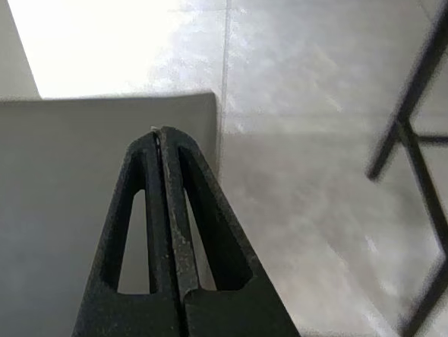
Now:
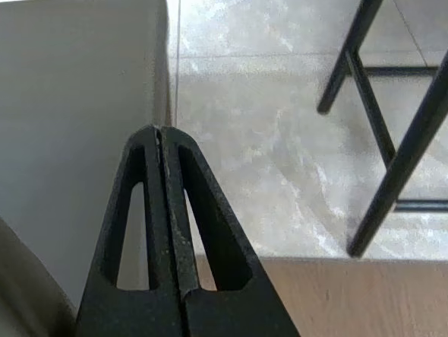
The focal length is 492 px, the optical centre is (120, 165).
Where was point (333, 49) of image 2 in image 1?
[385, 110]
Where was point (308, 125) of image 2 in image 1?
[358, 192]
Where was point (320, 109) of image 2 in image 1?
[371, 175]
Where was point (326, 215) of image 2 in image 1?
[377, 292]
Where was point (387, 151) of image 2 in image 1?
[441, 224]
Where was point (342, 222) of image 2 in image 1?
[395, 301]
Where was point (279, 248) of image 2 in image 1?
[324, 326]
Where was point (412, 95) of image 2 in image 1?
out of view
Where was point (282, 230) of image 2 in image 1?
[327, 306]
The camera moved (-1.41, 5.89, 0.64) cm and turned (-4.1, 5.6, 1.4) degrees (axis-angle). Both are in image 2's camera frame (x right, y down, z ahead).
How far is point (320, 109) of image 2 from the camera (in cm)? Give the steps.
In image 1: (371, 175)
Lens distortion: small
Without the rotation = (371, 175) rotated by (4.1, -5.6, -1.4) degrees = (313, 135)
Parallax in y = 135 - 109 = 26 px
Pixels from centre = 135 - 165 = -30 px
Depth = (focal length * move down - pixels from centre * move ahead) / parallax = (492 * 5.89 - (-30) * 0.64) / 26 = (2897.88 - (-19.2)) / 26 = 2917.08 / 26 = 112.2 cm
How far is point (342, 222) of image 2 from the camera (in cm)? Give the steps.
In image 1: (395, 301)
Lens distortion: small
Without the rotation = (395, 301) rotated by (4.1, -5.6, -1.4) degrees = (334, 253)
Parallax in y = 253 - 222 = 31 px
Pixels from centre = 253 - 165 = 88 px
Depth = (focal length * move down - pixels from centre * move ahead) / parallax = (492 * 5.89 - 88 * 0.64) / 31 = (2897.88 - 56.32) / 31 = 2841.56 / 31 = 91.7 cm
